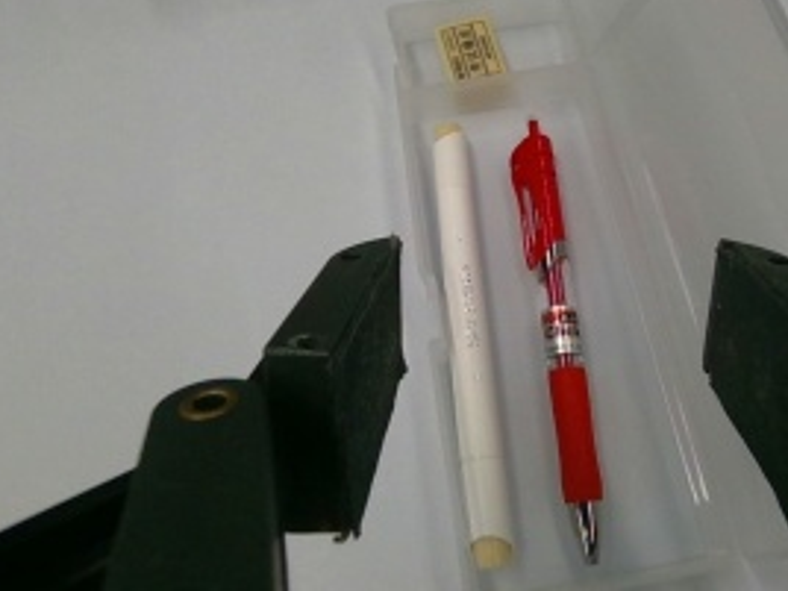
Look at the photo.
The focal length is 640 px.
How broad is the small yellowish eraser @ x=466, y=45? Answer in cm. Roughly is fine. 2 centimeters
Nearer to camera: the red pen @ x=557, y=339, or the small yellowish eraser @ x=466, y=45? the red pen
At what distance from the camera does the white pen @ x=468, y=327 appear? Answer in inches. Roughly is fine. 8 inches
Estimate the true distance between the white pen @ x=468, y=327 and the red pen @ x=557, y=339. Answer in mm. 29 millimeters
